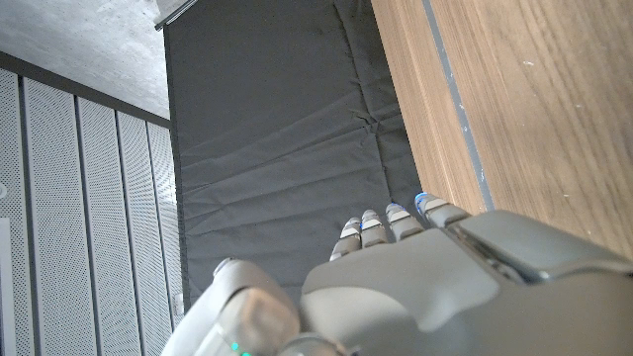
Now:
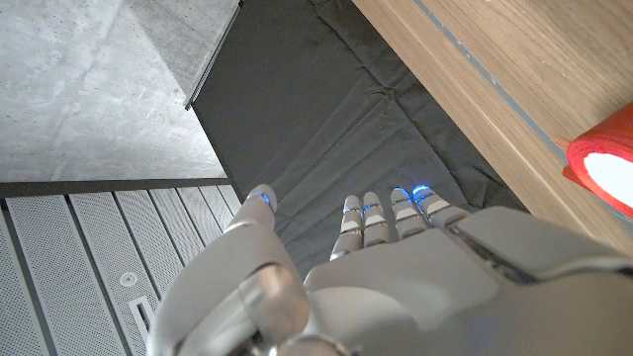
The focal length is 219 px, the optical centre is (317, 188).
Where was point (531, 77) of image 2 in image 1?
[531, 197]
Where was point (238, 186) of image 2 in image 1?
[179, 143]
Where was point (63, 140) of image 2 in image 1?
out of view
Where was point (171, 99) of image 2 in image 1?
[139, 6]
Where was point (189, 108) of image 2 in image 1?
[159, 29]
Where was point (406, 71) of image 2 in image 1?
[397, 112]
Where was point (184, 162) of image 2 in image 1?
[137, 87]
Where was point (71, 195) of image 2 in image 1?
out of view
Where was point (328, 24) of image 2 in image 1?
[341, 19]
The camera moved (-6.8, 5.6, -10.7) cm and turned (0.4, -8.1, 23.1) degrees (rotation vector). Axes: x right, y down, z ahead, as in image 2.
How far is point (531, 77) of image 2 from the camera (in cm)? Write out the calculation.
Same point in image 1: (531, 197)
Lens distortion: small, but non-square pixels can throw off triangulation
Depth by eye ≈ 26.2 cm
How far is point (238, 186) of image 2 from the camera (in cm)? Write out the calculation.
Same point in image 1: (179, 143)
Lens distortion: small
With the camera's turn undone = (179, 143) rotated by (-0.4, 8.1, -23.1) degrees = (213, 195)
Parallax in x = 213 - 238 = -25 px
Pixels from centre = 213 - 317 = -104 px
Depth = (focal length * move right - pixels from centre * move ahead) / parallax = (219 * (-6.8) - (-104) * (-10.7)) / (-25) = (-1489.2 - 1112.8) / (-25) = -2602 / (-25) = 104.1 cm
